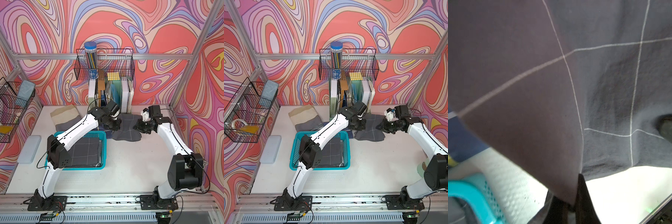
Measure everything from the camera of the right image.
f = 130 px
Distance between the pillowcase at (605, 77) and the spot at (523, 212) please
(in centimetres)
Looks like 27.5 cm.

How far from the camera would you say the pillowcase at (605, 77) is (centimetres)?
Estimated at 11.8 cm.

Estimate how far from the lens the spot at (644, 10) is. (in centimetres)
I'd say 9.4 cm.

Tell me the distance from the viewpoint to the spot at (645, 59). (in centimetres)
10.2 cm or so.

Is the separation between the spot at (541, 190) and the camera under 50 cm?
Yes

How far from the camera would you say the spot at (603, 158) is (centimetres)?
Looks like 15.3 cm.

